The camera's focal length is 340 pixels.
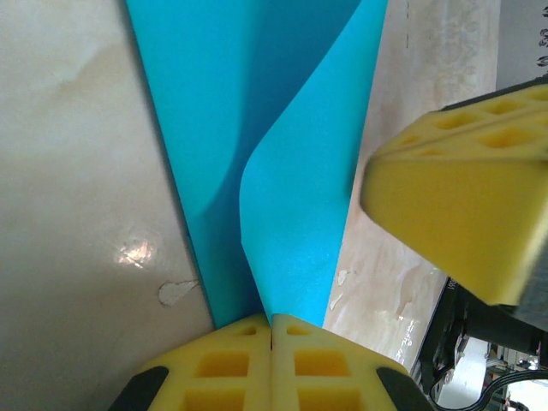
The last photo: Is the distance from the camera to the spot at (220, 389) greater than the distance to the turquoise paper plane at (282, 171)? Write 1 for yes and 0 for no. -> 0
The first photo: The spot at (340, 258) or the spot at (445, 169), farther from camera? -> The spot at (340, 258)
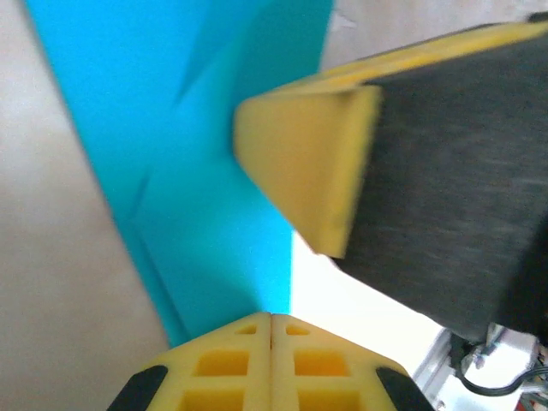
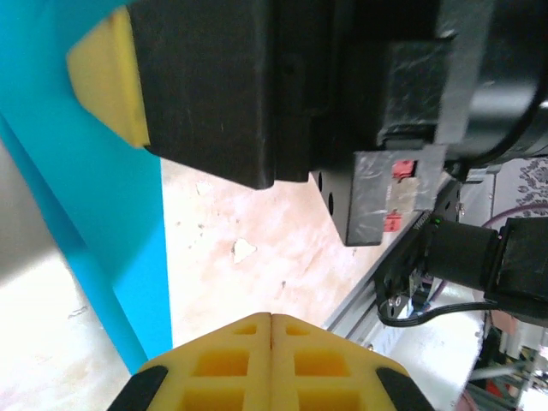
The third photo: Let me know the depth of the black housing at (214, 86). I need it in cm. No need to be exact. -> Approx. 8 centimeters
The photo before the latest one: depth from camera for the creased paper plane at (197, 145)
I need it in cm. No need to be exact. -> Approx. 8 centimeters
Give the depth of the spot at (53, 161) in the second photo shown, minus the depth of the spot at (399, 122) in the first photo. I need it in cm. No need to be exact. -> -11 centimeters
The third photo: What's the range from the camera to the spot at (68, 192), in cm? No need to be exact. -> Approx. 11 centimeters
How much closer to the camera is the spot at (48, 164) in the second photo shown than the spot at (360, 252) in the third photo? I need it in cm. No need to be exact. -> 21 centimeters
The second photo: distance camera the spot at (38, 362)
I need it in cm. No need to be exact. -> Approx. 7 centimeters
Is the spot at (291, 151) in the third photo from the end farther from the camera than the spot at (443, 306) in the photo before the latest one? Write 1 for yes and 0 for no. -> 1
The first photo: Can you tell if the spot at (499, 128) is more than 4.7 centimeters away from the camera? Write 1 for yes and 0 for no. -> 1
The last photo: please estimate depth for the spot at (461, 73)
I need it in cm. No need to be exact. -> Approx. 6 centimeters
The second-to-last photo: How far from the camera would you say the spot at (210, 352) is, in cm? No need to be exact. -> Approx. 7 centimeters
